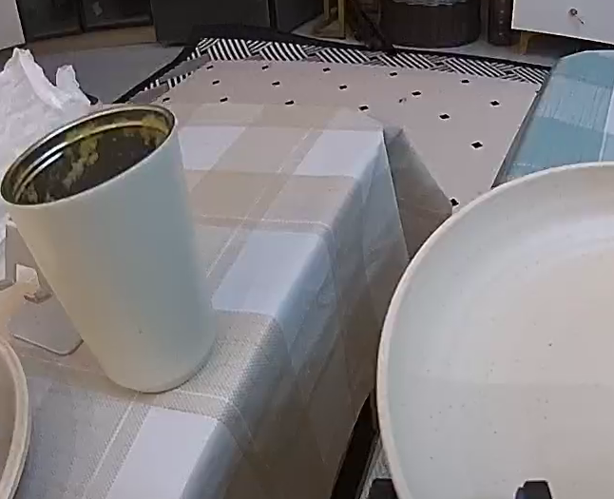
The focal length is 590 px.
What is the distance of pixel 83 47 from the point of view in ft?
8.616

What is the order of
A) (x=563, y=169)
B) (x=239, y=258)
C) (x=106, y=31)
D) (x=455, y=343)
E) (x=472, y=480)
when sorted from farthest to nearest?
(x=106, y=31) > (x=239, y=258) > (x=563, y=169) > (x=455, y=343) > (x=472, y=480)

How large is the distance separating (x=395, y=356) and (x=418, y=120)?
140.2 centimetres

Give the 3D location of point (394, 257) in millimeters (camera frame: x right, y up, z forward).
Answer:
(91, -8, 604)

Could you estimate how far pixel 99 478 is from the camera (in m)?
0.280

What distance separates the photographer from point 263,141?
54.8cm

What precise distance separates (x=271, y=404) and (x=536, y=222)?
0.748 feet

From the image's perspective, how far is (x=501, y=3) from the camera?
1785 millimetres

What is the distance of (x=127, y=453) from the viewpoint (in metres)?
0.291

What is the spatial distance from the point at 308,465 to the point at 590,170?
0.333 metres

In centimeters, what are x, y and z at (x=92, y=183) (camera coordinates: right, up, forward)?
(-11.8, 3.8, 30.1)

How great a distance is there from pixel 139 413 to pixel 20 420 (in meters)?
0.073

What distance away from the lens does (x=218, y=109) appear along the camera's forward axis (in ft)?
2.036

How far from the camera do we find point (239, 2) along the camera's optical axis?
209.2 centimetres

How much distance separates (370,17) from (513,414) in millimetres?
2137

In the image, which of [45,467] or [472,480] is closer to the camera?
[472,480]

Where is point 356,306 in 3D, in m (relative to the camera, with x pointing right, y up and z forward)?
(0.044, -0.050, 0.507)

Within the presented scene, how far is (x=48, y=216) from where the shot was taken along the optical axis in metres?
0.232

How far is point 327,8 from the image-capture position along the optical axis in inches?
87.92

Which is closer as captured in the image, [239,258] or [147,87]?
[239,258]

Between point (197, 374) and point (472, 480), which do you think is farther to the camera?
point (197, 374)

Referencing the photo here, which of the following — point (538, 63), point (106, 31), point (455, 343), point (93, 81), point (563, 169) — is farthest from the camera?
point (106, 31)

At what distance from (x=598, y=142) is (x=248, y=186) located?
0.282 m
